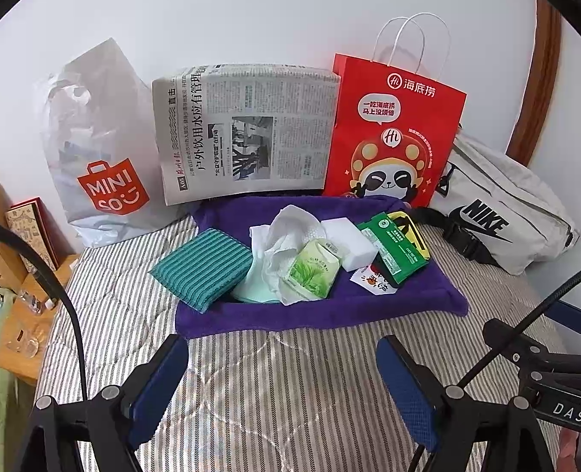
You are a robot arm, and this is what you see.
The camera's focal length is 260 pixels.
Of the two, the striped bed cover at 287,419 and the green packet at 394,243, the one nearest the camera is the striped bed cover.
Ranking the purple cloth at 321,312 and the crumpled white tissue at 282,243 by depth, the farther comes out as the crumpled white tissue.
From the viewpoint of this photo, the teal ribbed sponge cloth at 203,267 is 28.6 centimeters away.
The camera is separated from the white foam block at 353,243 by 35.4 centimeters.
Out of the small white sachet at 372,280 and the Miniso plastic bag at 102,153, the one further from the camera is the small white sachet.
